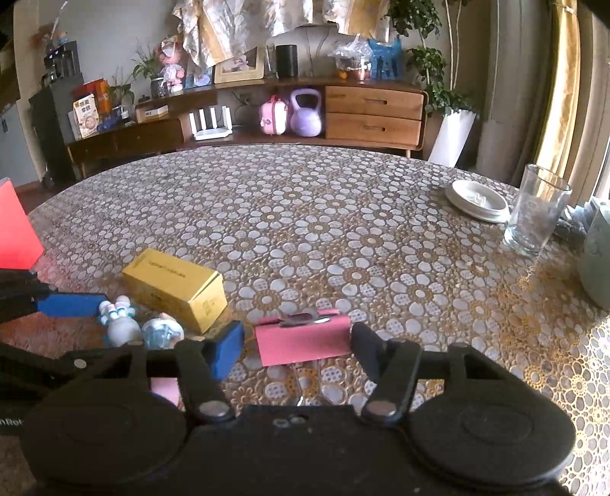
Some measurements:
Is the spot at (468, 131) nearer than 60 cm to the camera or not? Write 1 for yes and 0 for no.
0
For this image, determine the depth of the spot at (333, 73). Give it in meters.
1.428 m.
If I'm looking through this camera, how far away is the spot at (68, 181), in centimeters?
177.4 cm.
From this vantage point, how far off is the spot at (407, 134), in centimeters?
130.2 cm.
